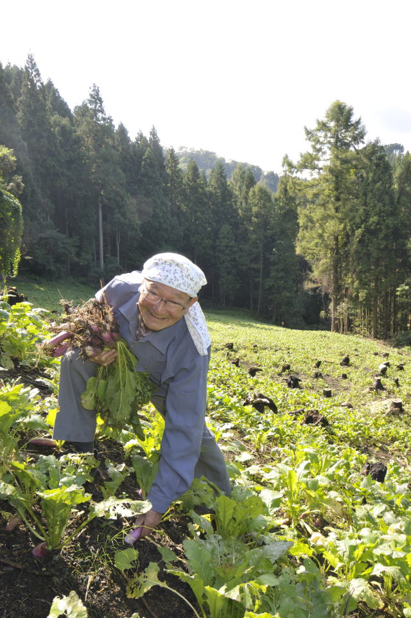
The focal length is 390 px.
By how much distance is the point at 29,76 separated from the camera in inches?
1195

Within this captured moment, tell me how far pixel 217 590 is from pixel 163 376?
1.09m

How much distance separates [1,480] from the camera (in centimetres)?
176

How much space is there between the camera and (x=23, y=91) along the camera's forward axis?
1185 inches

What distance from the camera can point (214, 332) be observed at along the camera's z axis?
1476cm

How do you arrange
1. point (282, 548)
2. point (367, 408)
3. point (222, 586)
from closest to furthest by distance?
1. point (222, 586)
2. point (282, 548)
3. point (367, 408)

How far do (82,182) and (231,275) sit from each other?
15.3 meters

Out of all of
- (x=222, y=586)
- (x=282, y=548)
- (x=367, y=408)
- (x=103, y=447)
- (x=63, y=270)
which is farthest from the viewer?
(x=63, y=270)

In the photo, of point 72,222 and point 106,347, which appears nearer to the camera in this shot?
point 106,347

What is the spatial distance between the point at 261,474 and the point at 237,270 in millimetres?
36355

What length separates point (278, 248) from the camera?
3625 centimetres

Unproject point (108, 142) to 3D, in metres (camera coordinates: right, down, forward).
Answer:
(-7.98, -13.76, 32.12)

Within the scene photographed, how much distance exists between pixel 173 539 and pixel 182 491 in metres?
0.34

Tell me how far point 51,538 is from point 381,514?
2091 millimetres

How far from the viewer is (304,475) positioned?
108 inches

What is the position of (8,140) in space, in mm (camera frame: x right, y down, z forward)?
(-12940, -11083, 25578)

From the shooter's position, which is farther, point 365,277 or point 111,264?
point 111,264

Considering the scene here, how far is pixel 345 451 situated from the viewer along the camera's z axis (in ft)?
12.9

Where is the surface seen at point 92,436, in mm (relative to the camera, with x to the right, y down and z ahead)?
(-687, 778, 2373)

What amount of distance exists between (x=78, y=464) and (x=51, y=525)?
492mm

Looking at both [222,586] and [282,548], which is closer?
[222,586]

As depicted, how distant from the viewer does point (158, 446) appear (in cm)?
263

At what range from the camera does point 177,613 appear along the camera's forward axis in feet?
5.68
